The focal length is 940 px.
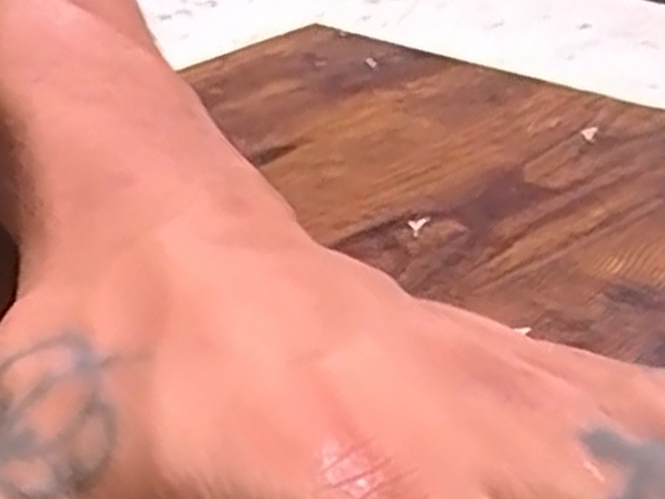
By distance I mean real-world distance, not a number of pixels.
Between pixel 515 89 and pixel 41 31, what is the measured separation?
0.20 meters

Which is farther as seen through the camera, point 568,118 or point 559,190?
point 568,118

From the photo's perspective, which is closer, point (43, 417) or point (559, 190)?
point (43, 417)

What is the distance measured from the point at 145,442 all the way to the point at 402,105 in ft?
0.86

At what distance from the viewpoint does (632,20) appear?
0.42 m

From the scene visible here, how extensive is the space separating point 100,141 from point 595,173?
164 millimetres

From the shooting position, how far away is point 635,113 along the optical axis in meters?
0.32

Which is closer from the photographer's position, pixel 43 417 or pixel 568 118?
pixel 43 417

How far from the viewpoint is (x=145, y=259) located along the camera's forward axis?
0.474ft

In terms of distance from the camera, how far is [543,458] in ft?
0.35

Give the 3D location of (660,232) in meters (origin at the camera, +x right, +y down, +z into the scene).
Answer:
(0.088, -0.004, 0.246)

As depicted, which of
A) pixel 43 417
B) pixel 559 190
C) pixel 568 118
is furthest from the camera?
pixel 568 118

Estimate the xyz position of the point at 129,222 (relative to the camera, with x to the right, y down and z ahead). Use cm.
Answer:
(-3.2, -0.4, 15.4)

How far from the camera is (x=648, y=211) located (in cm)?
25.7

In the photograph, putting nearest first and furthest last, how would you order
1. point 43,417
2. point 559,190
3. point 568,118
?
point 43,417 < point 559,190 < point 568,118

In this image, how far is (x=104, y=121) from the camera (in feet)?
0.59

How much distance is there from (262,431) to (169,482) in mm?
12

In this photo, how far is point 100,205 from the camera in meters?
0.16

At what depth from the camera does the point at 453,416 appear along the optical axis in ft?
0.36

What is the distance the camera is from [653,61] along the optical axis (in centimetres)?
37.2

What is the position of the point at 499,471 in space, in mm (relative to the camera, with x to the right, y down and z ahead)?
(19, 25, 104)

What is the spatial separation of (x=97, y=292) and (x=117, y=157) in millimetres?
37

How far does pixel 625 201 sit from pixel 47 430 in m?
0.19
